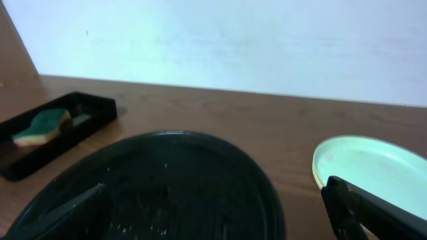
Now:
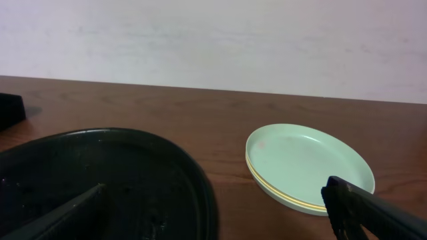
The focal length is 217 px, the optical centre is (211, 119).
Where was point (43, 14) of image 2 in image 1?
[130, 28]
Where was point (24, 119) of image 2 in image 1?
[116, 118]
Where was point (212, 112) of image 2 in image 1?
[276, 118]
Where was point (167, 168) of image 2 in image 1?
[234, 172]
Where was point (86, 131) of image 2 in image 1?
[164, 133]
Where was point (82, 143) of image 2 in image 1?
[161, 142]
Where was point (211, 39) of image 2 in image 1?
[278, 45]
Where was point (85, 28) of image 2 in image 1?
[162, 38]
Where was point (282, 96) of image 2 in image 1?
[353, 103]
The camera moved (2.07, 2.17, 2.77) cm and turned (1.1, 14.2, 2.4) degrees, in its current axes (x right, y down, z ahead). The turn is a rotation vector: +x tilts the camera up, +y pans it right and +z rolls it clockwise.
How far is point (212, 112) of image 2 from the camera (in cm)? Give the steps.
Same point in image 1: (276, 118)
Lens distortion: small
Without the rotation = (276, 118) rotated by (-1.1, -14.2, -2.4) degrees = (220, 121)
Shift in y = 121 − 112 = 9 px, too small to triangulate
Depth ≈ 50.2 cm
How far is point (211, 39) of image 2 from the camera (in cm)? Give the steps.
Same point in image 1: (278, 45)
Lens distortion: small
Without the rotation = (278, 45) rotated by (-1.1, -14.2, -2.4) degrees = (219, 51)
Shift in y = 51 − 39 = 12 px
Pixels from centre = 51 − 119 = -68 px
Depth = (focal length × move down − pixels from centre × move ahead) ÷ shift = (217 × 2.17 − (-68) × 2.77) ÷ 12 = (470.89 − (-188.36)) ÷ 12 = 659.25 ÷ 12 = 54.9 cm
